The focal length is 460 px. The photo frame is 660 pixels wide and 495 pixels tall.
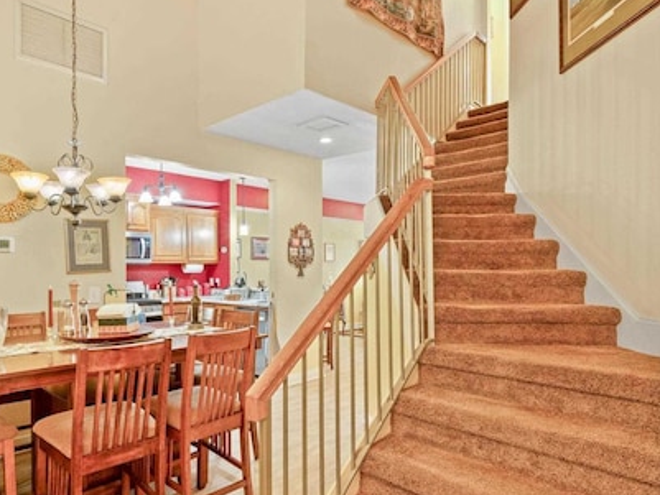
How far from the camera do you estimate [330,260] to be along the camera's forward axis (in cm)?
1038

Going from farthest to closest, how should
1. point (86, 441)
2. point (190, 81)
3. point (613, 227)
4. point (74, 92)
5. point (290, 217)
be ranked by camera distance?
point (290, 217), point (190, 81), point (74, 92), point (613, 227), point (86, 441)

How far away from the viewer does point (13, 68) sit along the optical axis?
10.3ft

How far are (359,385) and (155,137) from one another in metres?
3.12

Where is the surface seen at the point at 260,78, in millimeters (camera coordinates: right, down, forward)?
(-611, -1438, 3849)

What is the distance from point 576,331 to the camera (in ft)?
8.85

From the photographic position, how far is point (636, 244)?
265 centimetres

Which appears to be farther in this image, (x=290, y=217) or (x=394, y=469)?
(x=290, y=217)

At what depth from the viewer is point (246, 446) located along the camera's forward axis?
8.23 ft

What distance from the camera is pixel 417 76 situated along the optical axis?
16.0 ft

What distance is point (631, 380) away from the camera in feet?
6.51

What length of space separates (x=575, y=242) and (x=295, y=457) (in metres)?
2.39

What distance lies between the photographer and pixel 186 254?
285 inches

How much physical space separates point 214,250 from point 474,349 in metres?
5.96

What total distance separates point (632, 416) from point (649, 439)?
0.15 metres

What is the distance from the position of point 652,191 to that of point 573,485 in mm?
1508

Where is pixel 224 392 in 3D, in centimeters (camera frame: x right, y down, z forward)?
(-58, 79, 241)

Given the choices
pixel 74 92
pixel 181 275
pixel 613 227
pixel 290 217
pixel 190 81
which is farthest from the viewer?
pixel 181 275

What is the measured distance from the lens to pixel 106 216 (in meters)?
3.67

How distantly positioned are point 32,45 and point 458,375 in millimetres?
3753

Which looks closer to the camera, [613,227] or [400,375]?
[400,375]

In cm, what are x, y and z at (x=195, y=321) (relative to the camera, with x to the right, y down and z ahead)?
(-105, 57, 339)

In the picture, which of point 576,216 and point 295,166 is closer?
point 576,216
